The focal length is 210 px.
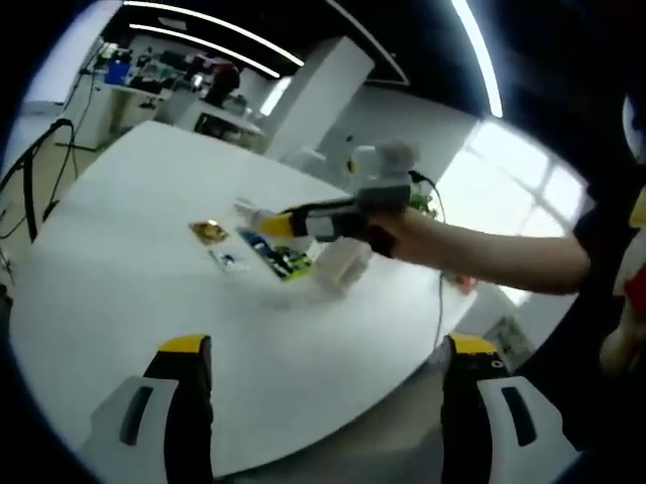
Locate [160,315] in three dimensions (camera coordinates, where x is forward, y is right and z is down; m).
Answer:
(0.183, -0.194, 0.086)

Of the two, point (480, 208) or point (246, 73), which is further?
point (246, 73)

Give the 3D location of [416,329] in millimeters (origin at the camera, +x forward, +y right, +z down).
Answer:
(486, 227, 225)

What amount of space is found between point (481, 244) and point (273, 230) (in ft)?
0.865

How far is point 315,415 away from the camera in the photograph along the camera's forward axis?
0.190 metres

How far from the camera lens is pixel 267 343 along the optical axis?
25.0 centimetres

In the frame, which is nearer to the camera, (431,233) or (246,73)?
(431,233)

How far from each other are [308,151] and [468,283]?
4.625ft

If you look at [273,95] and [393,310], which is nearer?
[393,310]

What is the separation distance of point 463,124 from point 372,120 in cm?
152.4

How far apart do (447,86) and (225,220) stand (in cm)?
354.1

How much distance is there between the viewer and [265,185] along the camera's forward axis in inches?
29.26

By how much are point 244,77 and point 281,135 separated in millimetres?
3247

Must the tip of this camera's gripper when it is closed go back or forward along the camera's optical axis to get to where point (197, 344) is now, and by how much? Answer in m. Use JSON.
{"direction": "back", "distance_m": 0.044}

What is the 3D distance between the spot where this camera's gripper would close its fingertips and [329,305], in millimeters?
276

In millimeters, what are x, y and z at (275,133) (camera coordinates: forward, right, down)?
(2636, -728, -1487)

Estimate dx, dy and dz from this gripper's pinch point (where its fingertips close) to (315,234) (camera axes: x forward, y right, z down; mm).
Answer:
(119, -12, -58)

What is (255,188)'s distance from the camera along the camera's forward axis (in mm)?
666

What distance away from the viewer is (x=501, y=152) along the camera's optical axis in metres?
1.843

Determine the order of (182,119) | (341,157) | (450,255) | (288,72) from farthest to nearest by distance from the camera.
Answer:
1. (288,72)
2. (341,157)
3. (182,119)
4. (450,255)

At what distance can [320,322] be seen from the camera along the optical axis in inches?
13.38

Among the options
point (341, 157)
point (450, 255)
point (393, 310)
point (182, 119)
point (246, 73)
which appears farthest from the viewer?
point (246, 73)

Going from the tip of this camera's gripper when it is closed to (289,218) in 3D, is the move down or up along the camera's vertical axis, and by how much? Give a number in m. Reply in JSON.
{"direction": "up", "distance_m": 0.078}

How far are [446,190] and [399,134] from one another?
1.152 metres

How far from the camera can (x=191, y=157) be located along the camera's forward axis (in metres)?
0.566

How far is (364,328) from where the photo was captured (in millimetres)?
388

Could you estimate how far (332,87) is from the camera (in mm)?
2503
